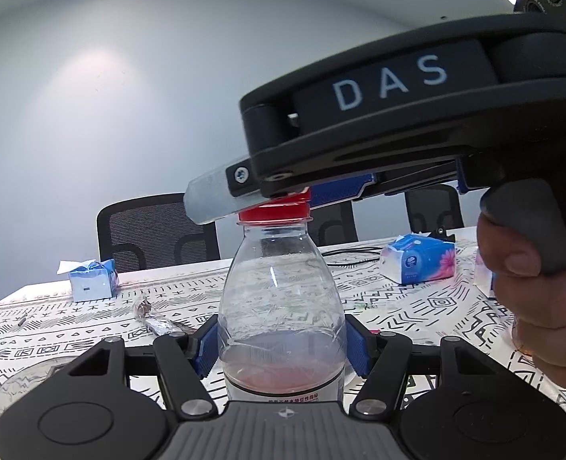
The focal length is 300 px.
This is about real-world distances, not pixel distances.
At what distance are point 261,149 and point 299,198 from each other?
3.9 cm

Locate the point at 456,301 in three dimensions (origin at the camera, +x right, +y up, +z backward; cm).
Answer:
(28.1, -11.2, -41.1)

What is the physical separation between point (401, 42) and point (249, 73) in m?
2.097

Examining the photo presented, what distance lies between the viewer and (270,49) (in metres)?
1.895

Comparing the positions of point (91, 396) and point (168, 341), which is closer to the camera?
point (91, 396)

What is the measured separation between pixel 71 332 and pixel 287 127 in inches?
19.46

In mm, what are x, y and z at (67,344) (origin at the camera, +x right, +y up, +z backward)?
(-317, -161, -324)

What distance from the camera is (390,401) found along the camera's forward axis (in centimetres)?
6.0

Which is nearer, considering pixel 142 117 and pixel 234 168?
pixel 234 168

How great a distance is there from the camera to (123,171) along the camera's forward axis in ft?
5.120

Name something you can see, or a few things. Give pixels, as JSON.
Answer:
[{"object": "clear bottle", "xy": [281, 301]}, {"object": "crinkled wrapper", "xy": [155, 319]}]

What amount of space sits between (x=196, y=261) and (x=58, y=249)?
3.566 feet

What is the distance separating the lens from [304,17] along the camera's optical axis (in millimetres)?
2002

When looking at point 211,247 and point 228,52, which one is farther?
point 228,52

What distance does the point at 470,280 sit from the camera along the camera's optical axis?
0.495 metres

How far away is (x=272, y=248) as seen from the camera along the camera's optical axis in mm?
115

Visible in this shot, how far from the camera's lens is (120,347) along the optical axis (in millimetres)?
84

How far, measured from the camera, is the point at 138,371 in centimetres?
8.5
